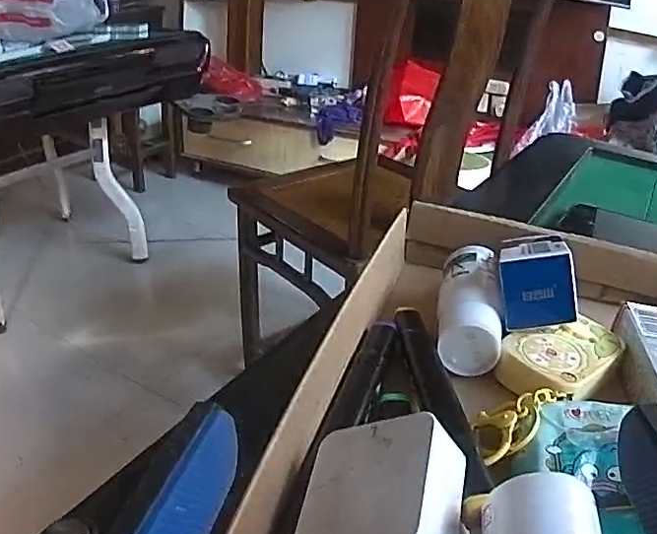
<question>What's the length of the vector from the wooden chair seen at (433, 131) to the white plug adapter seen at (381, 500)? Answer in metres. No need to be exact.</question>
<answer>0.88 m</answer>
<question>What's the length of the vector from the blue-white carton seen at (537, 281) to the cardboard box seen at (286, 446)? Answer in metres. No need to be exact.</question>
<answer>0.14 m</answer>
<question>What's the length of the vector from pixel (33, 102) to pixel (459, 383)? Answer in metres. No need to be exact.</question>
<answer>1.35 m</answer>
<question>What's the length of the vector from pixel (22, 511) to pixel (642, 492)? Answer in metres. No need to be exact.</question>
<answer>1.27 m</answer>
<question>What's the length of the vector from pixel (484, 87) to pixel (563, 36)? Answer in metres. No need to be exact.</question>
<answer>1.35 m</answer>
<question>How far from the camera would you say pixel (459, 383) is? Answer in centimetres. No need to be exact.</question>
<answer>The depth is 27 cm.</answer>
